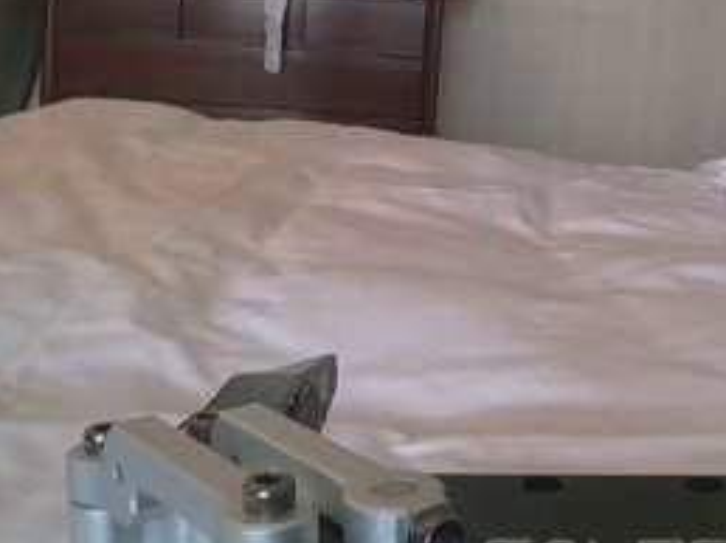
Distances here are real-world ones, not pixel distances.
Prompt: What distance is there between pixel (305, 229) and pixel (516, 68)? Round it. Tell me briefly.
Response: The distance is about 2.7 meters.

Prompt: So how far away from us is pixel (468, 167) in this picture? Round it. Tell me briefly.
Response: Close to 1.6 meters.

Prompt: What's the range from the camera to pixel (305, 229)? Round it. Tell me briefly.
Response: Estimated at 1.1 meters.

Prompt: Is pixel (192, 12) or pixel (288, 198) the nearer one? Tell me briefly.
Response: It's pixel (288, 198).

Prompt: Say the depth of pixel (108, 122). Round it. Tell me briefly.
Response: I'd say 1.7 meters.

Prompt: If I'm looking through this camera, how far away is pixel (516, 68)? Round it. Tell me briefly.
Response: 3.7 meters or so.

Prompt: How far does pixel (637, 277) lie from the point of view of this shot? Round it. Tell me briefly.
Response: It's about 1.0 meters away.

